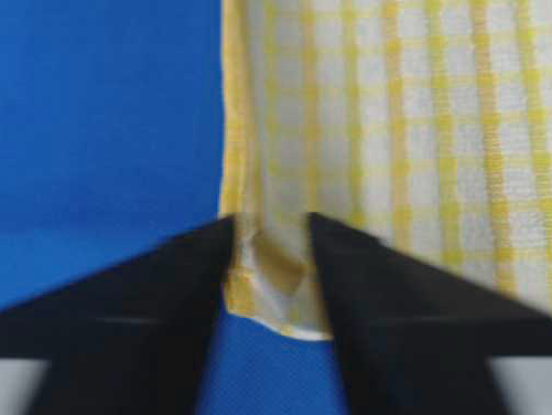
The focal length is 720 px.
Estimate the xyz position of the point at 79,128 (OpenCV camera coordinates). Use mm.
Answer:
(-65, -26, 236)

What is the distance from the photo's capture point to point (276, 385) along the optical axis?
0.672ft

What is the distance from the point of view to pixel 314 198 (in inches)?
8.06

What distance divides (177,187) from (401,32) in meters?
0.083

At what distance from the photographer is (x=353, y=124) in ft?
0.696

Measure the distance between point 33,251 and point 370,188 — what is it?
0.110 meters

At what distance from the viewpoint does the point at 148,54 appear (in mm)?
236

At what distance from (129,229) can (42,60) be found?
0.069 meters

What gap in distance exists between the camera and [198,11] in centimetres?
23.4

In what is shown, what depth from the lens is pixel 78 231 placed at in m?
0.229

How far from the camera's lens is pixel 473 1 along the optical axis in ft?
0.697

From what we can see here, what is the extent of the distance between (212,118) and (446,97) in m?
0.072

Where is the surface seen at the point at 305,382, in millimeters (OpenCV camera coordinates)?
(8, 49, 203)

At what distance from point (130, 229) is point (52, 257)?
0.028 metres

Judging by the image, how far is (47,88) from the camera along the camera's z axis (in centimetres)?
24.2

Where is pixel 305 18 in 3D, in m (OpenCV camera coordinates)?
(0.009, -0.058, 0.218)

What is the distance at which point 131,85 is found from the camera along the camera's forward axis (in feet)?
0.771

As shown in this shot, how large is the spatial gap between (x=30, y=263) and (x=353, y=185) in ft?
0.351
